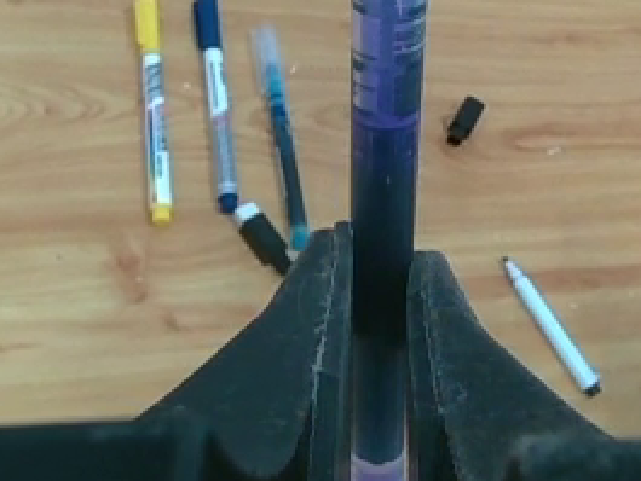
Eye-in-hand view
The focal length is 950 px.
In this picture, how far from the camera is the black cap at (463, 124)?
~54.3 centimeters
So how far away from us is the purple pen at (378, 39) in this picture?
~11.4 centimeters
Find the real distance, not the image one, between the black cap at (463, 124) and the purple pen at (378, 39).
~43.8 centimeters
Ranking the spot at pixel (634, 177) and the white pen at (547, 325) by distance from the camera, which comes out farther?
the spot at pixel (634, 177)
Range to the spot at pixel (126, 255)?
~46.3 centimeters
